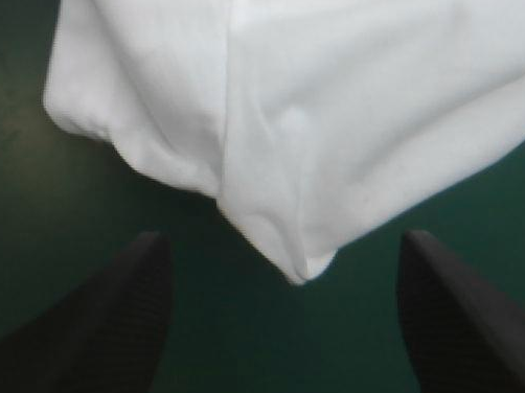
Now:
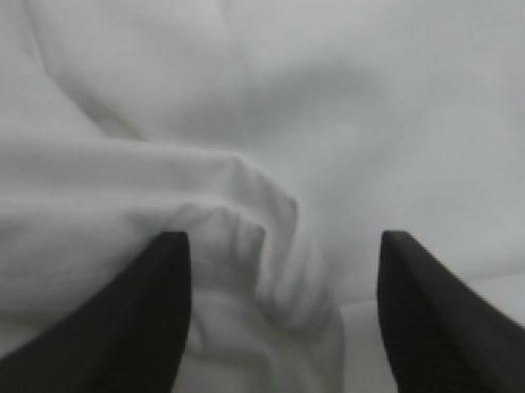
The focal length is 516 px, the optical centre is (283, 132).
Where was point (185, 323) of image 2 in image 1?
on the gripper
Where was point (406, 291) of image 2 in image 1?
on the gripper
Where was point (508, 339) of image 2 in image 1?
on the gripper
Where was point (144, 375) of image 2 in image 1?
on the gripper
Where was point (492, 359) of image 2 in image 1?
on the gripper
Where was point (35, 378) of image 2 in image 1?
on the gripper
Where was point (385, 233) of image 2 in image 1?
on the gripper
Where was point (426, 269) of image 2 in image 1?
on the gripper
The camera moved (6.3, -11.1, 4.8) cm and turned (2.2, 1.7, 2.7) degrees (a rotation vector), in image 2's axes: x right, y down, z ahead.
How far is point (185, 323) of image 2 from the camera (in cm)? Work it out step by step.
Same point in image 1: it moves with the camera, so can't triangulate
Depth ≈ 11.3 cm
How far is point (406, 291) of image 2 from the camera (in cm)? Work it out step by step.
Same point in image 1: it moves with the camera, so can't triangulate
Depth ≈ 9.8 cm
